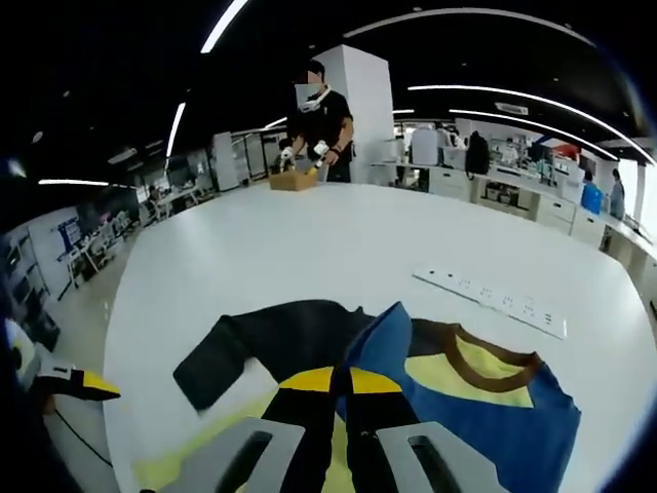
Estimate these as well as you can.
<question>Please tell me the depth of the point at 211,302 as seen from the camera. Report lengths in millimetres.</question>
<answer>335 millimetres</answer>
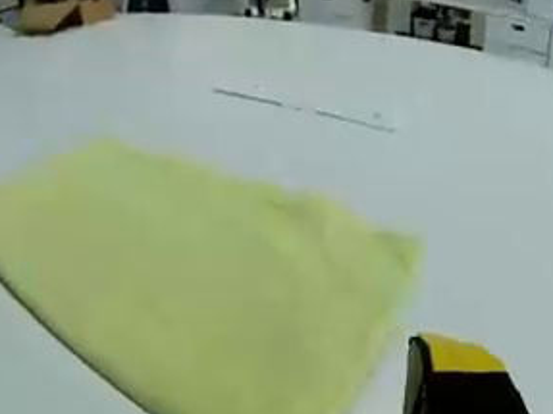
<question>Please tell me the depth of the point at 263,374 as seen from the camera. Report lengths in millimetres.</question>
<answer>224 millimetres</answer>
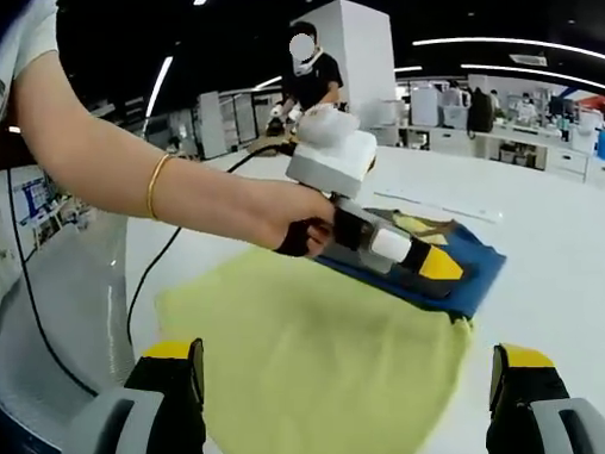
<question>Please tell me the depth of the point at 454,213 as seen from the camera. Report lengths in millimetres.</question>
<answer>427 millimetres</answer>
